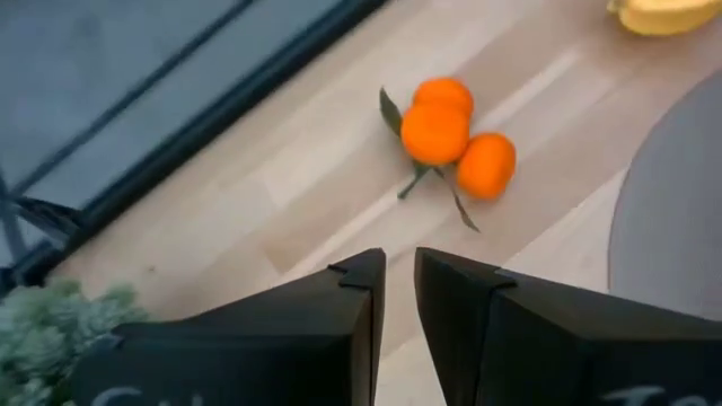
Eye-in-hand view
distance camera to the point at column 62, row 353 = 0.209m
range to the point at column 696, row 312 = 0.219m
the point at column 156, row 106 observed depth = 1.502m
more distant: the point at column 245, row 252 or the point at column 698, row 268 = The point at column 245, row 252
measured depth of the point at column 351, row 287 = 0.067m
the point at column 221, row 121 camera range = 0.335m
